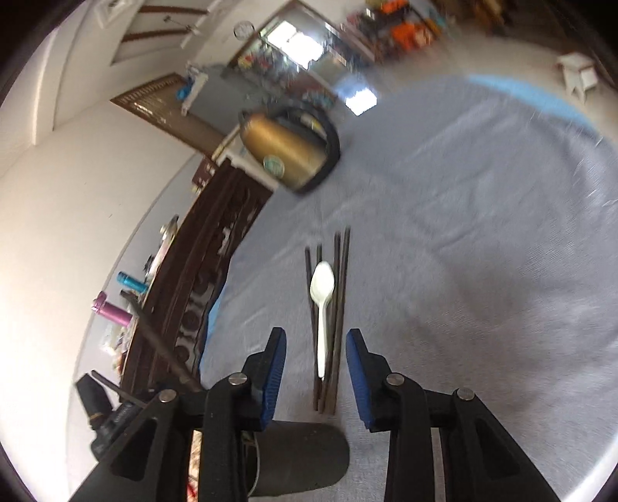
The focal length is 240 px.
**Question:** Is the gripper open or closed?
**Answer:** The gripper is open.

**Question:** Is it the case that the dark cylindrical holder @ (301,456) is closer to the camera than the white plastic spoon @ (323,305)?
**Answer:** Yep

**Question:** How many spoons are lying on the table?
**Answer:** One spoon

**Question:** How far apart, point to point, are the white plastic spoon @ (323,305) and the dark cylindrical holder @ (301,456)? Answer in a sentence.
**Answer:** The distance is about 17.5 cm.

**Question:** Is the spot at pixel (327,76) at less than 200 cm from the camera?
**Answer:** Nope

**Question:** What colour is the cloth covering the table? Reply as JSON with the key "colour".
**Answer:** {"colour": "grey"}

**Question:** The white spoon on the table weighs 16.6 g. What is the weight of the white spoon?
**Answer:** 16.6 g

